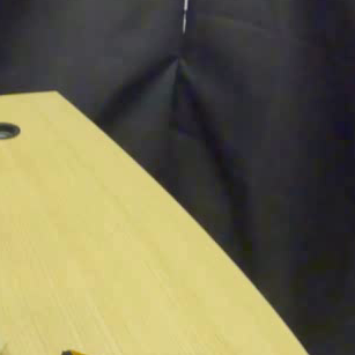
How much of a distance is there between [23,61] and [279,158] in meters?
0.589

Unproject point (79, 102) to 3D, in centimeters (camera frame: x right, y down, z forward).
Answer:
(-22.4, -20.5, 85.2)

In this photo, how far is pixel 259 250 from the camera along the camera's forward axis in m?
0.824

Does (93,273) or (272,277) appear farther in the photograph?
(272,277)

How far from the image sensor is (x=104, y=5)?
759 millimetres

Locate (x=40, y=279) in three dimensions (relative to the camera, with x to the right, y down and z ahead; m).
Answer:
(-0.105, 0.094, 0.273)

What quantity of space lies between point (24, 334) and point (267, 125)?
659 millimetres

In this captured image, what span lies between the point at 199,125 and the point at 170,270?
612 millimetres

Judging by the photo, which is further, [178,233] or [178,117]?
[178,117]

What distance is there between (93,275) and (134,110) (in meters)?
0.694

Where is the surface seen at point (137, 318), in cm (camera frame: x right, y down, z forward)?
(-2.1, 12.0, 26.5)

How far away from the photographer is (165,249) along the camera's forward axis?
1.131ft

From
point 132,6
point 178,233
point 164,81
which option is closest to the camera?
point 178,233

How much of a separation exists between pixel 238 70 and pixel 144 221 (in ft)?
1.740

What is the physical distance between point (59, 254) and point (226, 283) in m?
0.154

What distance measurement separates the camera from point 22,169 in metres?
0.410

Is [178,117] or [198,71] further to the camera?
[178,117]

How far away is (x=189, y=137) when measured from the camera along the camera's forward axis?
3.008 ft

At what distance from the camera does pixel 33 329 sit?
23.0 cm

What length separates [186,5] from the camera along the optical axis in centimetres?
82.4

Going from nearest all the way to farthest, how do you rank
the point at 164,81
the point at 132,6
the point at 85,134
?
the point at 85,134 < the point at 132,6 < the point at 164,81

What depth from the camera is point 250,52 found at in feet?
2.418

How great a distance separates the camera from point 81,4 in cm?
73.2
